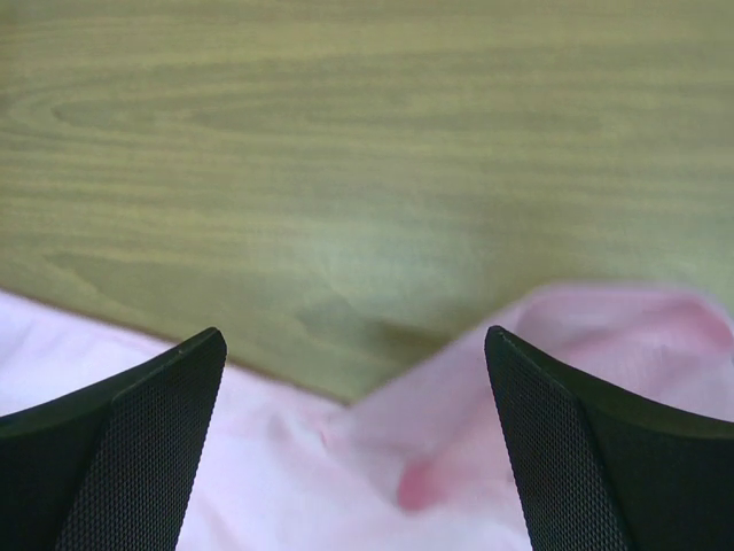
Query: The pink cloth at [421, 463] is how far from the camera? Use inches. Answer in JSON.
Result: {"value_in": 7.9}
